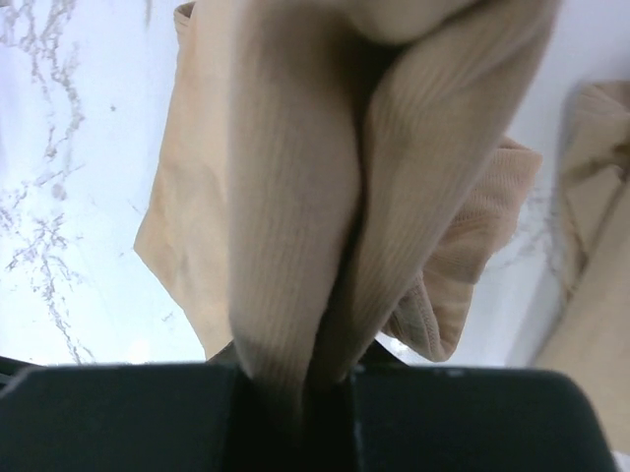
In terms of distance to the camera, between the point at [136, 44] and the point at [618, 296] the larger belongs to the point at [136, 44].
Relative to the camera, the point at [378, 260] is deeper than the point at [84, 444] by 37mm.
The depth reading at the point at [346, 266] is 70mm.
